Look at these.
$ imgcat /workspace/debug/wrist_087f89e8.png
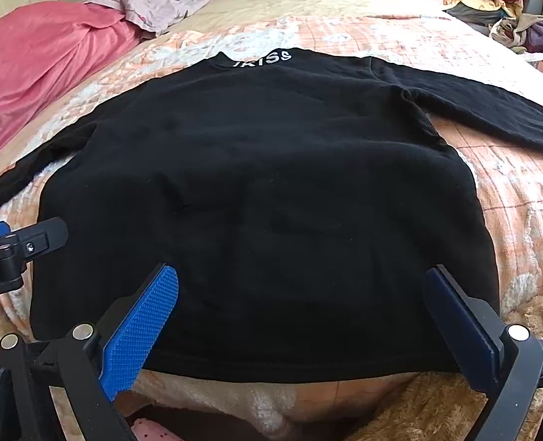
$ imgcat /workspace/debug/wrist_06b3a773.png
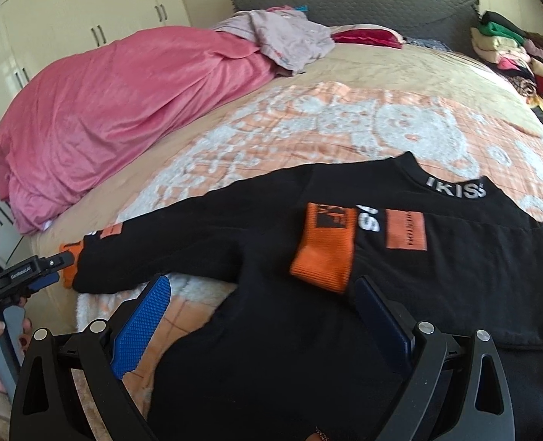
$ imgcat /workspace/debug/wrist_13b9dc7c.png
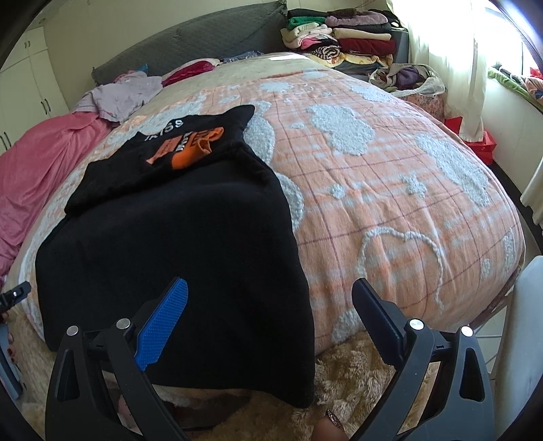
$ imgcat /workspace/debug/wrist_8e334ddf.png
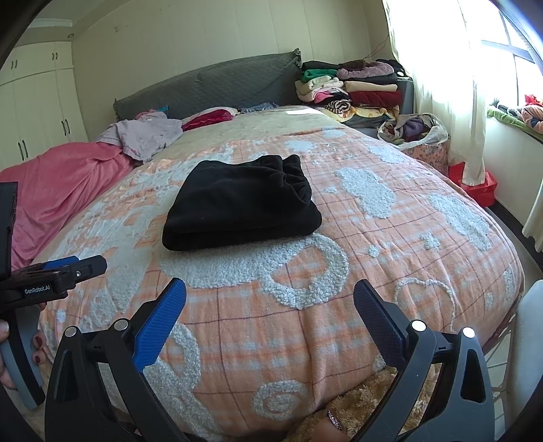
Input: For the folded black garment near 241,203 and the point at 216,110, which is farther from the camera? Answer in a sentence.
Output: The point at 216,110 is further away.
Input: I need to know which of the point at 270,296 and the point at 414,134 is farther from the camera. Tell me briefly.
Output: Looks like the point at 414,134.
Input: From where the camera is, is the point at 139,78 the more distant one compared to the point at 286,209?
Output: yes
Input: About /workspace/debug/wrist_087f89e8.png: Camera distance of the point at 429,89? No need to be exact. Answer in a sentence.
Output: Its depth is about 12 inches.
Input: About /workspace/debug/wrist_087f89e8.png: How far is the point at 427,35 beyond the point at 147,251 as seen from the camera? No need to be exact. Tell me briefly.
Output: Something like 10 inches.
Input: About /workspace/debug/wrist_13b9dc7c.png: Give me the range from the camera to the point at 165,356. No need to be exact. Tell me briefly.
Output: 5 inches from the camera.
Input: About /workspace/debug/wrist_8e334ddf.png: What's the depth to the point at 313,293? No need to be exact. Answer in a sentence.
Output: The depth is 8 inches.
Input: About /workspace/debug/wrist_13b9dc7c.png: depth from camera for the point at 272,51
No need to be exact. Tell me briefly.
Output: About 58 inches.
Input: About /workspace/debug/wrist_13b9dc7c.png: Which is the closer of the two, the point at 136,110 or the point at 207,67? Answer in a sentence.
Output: It looks like the point at 136,110 is nearer.
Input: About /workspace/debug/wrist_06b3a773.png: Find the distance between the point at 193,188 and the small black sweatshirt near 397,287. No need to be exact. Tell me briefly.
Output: Straight line: 11 inches.
